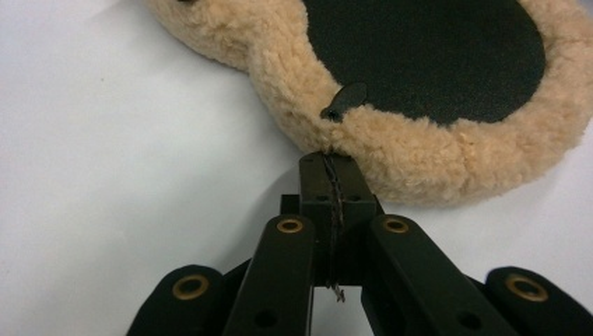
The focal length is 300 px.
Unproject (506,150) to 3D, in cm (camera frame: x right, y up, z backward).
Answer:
(8.3, 0.7, -11.9)

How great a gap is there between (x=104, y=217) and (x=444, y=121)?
15.0 cm

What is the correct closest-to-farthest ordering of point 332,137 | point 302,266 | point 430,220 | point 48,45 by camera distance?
point 302,266, point 332,137, point 430,220, point 48,45

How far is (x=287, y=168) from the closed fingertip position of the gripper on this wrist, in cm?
3.5

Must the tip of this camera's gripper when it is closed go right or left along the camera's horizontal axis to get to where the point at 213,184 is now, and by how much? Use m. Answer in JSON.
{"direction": "left", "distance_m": 0.048}

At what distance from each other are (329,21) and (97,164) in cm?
12.9

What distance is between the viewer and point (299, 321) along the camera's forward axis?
4.8cm

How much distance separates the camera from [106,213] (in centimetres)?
13.0

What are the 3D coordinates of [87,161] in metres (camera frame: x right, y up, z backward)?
(-0.096, 0.003, -0.138)

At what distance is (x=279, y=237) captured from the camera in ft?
0.229

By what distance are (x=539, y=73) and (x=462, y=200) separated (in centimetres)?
8.3

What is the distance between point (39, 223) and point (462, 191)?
0.571 ft

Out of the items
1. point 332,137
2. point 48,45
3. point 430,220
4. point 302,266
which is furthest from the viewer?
point 48,45

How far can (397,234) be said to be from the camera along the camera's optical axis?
0.232 feet

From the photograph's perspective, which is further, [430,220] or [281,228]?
[430,220]

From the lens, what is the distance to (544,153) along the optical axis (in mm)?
124

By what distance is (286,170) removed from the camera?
14.3 centimetres

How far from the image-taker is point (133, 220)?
129 mm

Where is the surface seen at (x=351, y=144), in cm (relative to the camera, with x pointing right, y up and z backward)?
(2.0, 0.9, -11.1)

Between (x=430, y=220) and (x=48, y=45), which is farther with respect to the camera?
(x=48, y=45)

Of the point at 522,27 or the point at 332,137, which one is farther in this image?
the point at 522,27

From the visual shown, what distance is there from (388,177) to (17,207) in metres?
0.155

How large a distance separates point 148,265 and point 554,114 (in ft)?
0.601

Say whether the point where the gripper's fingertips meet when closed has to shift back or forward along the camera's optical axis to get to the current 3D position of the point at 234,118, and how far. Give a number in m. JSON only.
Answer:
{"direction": "forward", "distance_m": 0.040}

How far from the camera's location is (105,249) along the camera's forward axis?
12.4 cm

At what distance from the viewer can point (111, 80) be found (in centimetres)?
15.6

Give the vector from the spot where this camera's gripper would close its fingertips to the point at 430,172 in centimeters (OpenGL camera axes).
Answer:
(3.9, 0.0, 0.0)
